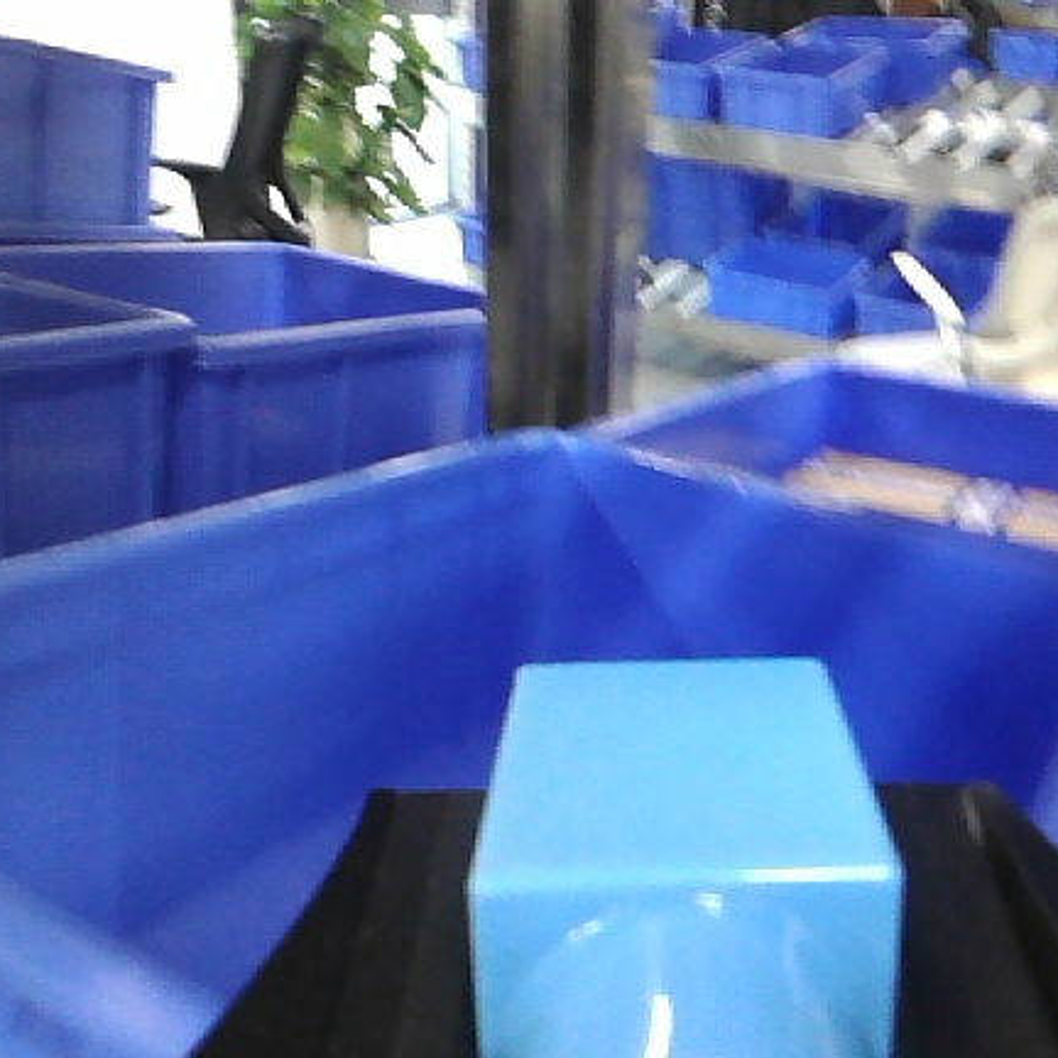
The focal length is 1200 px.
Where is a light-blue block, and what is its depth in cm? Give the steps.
Location: (689, 880)
Endpoints: (471, 917), (900, 917)
Apparent span = 900 − 471 = 429 px
Actual span ≈ 3.2 cm
Depth = focal length × actual span ÷ apparent span = 1200 × 3.2 ÷ 429 = 9.0 cm
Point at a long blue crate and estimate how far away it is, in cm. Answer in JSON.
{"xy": [20, 140], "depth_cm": 112.1}
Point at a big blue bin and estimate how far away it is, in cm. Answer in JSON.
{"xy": [150, 721], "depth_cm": 43.1}
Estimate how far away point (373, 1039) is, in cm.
8.0
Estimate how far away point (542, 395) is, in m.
0.914
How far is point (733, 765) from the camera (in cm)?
10.3
